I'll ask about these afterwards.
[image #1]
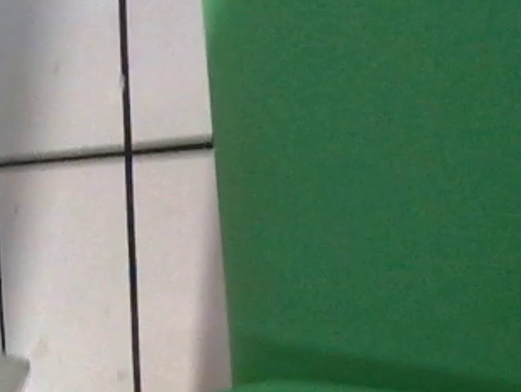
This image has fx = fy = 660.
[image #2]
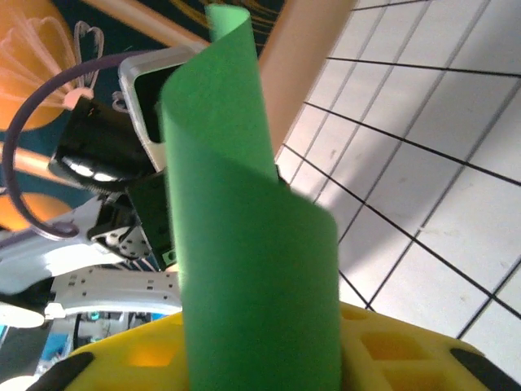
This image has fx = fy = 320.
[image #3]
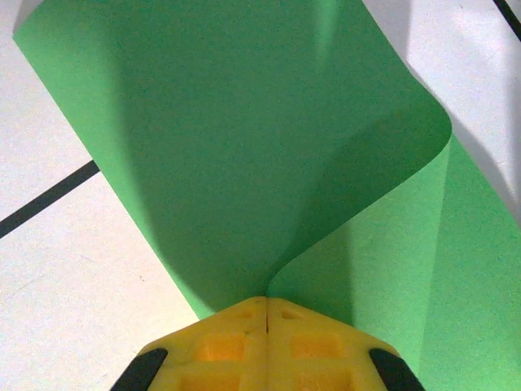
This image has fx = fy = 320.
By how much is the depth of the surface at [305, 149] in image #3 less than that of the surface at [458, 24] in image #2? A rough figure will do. 315 mm
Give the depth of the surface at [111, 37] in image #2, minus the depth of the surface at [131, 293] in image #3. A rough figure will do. 509 mm
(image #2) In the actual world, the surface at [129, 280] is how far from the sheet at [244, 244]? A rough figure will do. 464 mm
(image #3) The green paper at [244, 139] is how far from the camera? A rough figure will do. 98 mm
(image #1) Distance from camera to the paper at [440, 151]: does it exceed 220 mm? no
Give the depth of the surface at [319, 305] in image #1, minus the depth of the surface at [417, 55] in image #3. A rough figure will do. 43 mm
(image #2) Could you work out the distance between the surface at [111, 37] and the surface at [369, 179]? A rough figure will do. 537 mm
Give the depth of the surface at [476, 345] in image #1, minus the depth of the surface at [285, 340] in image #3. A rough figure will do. 53 mm
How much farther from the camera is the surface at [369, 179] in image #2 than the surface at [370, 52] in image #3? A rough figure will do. 363 mm
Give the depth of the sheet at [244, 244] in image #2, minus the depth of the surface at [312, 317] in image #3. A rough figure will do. -27 mm
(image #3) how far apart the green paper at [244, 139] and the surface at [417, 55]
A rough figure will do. 64 mm
